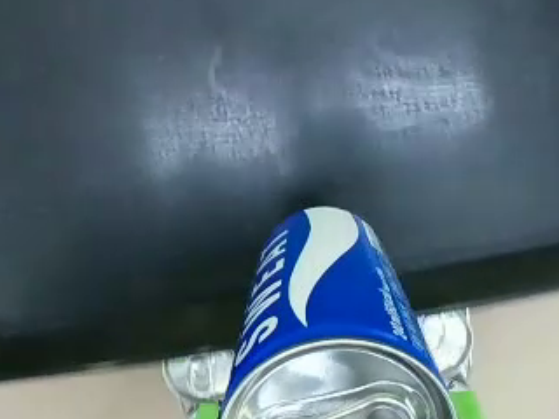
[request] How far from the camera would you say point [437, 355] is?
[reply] About 14.8 inches from the camera.
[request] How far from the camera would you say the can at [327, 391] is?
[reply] About 4.8 inches from the camera.
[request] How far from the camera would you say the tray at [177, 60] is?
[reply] About 12.4 inches from the camera.
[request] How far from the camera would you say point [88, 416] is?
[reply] About 21.8 inches from the camera.
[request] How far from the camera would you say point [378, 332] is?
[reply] About 4.9 inches from the camera.
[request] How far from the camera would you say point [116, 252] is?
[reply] About 13.2 inches from the camera.
